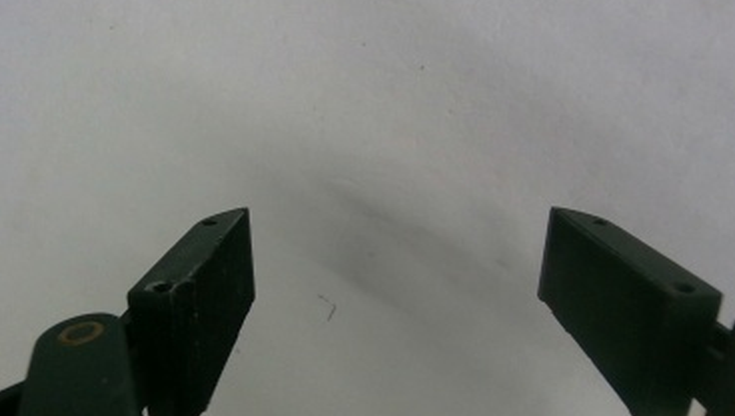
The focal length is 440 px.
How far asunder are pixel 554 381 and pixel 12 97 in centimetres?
20.1

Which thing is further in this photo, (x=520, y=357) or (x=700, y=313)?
(x=520, y=357)

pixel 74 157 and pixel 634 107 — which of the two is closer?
pixel 634 107

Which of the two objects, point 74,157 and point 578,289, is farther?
point 74,157

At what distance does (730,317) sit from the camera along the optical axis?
0.396 ft

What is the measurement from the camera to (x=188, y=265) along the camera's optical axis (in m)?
0.071

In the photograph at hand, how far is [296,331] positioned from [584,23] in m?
0.124

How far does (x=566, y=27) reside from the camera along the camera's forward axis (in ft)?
0.398

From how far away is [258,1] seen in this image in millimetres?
133

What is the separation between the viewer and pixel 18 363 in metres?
0.155

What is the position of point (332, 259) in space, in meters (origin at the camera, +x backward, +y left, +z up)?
(-0.135, 0.011, -0.016)

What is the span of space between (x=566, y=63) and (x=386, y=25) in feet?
0.170

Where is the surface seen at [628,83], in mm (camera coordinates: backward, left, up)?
(-120, -71, 34)

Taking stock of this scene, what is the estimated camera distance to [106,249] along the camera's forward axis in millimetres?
146

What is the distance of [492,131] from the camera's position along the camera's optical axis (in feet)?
0.414

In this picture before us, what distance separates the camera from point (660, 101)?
119mm

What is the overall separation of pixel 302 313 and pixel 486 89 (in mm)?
88

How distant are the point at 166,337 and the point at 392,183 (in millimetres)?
81

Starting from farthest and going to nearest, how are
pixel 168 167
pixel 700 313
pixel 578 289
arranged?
pixel 168 167
pixel 578 289
pixel 700 313

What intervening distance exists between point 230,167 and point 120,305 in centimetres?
6.3

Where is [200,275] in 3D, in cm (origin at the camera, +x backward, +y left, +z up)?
(-7.1, 2.8, -1.1)

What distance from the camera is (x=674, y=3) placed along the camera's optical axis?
0.117m

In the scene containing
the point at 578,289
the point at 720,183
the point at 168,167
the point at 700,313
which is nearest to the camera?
the point at 700,313
